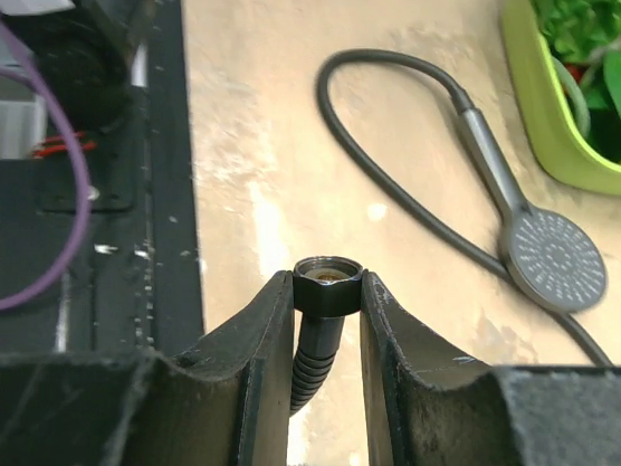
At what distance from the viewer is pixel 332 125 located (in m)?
0.459

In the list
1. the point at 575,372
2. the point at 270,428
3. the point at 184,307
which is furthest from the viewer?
the point at 184,307

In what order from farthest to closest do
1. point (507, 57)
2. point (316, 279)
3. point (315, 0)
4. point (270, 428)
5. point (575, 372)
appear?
point (507, 57) > point (315, 0) > point (316, 279) > point (270, 428) > point (575, 372)

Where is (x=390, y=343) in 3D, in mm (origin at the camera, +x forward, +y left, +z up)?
(84, -15, -21)

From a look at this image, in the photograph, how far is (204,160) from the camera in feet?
1.374

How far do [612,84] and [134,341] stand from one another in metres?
0.535

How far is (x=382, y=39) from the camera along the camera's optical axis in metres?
0.539

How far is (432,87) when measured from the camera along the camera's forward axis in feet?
1.741

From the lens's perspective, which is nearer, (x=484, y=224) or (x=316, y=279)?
(x=316, y=279)

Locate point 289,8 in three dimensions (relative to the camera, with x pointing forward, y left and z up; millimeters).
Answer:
(518, 24, 267)

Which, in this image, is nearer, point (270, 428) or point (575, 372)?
point (575, 372)

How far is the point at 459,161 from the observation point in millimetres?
498

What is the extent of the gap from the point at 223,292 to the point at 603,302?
1.370ft

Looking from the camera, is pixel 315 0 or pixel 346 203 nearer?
pixel 346 203

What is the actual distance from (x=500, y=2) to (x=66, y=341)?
27.53 inches

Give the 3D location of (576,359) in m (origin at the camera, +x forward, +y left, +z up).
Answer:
(0.441, -0.277, -0.131)

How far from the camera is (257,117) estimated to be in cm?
45.0

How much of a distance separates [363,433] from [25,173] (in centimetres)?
34.8

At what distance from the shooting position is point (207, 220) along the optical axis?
1.304ft

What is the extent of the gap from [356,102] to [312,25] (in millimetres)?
115

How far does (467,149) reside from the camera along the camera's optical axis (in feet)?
1.664

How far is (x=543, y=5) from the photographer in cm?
48.9

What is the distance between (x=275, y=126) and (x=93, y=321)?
0.245m
